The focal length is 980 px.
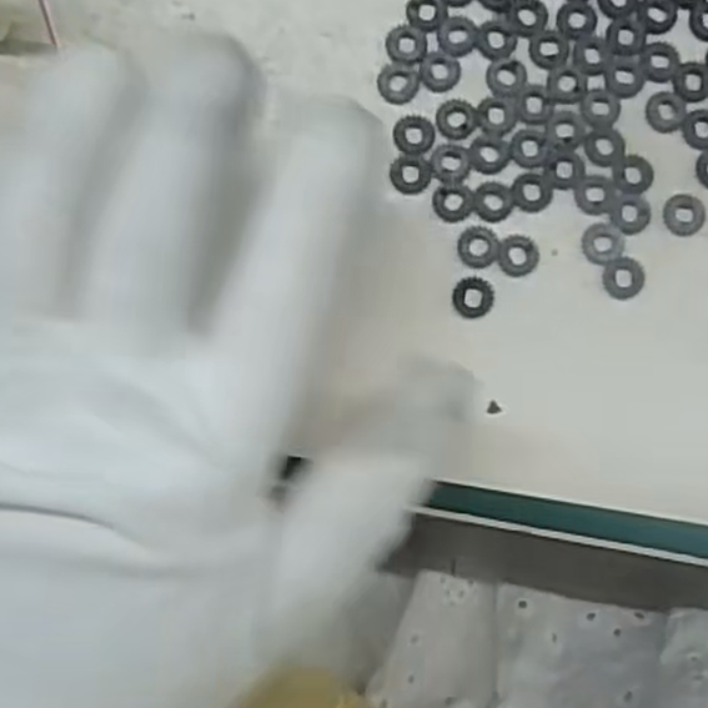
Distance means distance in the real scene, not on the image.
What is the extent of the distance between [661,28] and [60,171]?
15.2 centimetres

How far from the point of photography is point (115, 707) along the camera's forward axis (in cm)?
20.1

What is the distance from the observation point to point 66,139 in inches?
7.73

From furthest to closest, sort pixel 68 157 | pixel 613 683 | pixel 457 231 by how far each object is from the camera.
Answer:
pixel 613 683
pixel 457 231
pixel 68 157

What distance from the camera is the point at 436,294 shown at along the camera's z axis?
0.245 m

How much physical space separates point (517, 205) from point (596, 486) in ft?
0.241

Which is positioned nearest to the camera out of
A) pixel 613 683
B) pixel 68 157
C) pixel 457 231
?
pixel 68 157

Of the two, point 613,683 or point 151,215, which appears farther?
point 613,683

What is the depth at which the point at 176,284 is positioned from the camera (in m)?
0.198

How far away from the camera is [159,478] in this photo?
198mm

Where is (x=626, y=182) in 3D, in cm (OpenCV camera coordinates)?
(6.9, -4.4, 24.2)

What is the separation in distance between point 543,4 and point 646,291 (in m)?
0.079

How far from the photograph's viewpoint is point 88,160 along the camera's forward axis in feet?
0.644

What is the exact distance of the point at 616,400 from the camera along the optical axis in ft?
0.796

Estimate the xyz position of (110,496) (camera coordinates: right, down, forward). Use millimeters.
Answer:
(-46, 27, 197)

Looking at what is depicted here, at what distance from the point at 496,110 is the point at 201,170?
87 mm

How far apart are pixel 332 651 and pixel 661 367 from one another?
19.2cm

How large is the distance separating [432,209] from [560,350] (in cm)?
4.8

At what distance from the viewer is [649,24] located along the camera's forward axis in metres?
0.243

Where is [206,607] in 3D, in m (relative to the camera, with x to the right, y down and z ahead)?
(-0.028, 0.050, 0.202)

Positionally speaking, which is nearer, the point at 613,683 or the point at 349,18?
the point at 349,18

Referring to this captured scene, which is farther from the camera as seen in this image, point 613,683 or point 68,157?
point 613,683

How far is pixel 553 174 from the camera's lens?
0.802 feet
